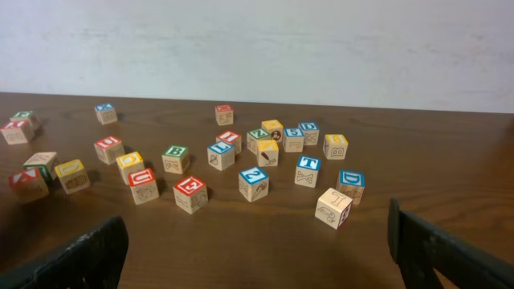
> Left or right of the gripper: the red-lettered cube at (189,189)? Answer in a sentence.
Relative to the gripper, the red-lettered cube at (189,189) is on the left.
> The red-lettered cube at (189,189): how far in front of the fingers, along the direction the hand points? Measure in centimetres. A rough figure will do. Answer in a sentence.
Looking down the gripper's axis, the fingertips are behind the red-lettered cube at (189,189) by 19 centimetres.
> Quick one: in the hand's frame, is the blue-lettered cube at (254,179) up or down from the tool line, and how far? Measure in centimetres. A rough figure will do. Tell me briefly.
You'd move 11 centimetres down.
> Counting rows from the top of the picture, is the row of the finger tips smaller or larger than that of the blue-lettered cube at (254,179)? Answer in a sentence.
The row number is larger for the finger tips.
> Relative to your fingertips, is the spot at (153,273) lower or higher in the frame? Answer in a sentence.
In the frame, the spot at (153,273) appears lower than the fingertips.
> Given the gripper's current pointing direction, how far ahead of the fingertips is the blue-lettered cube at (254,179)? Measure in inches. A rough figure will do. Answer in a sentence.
For the fingertips to be even with the blue-lettered cube at (254,179), the arm must advance 8 inches.
